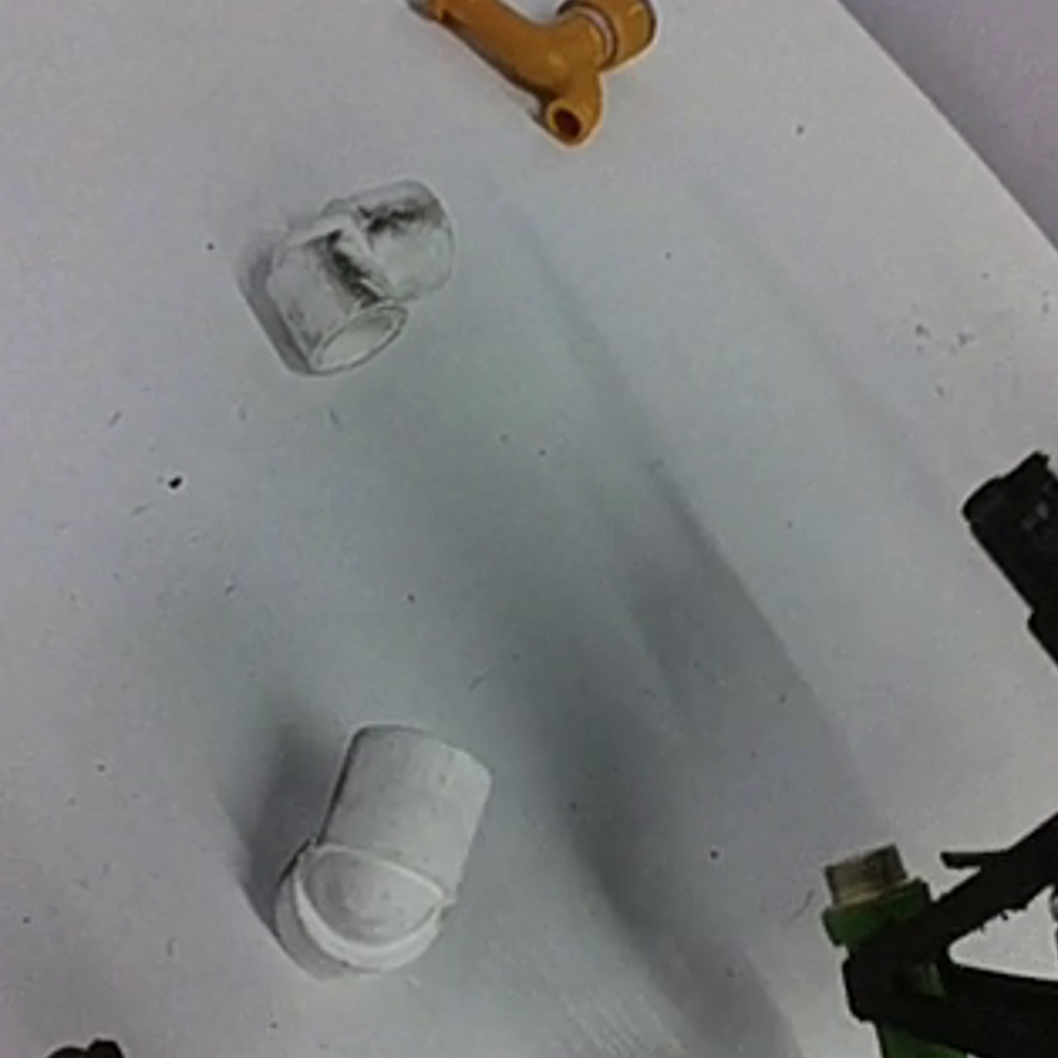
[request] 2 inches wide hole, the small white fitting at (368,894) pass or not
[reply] yes
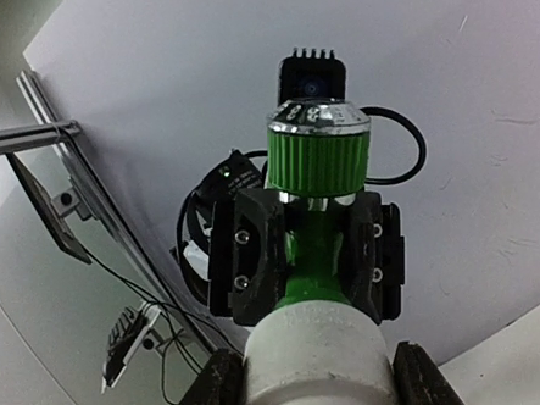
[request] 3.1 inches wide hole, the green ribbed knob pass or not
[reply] yes
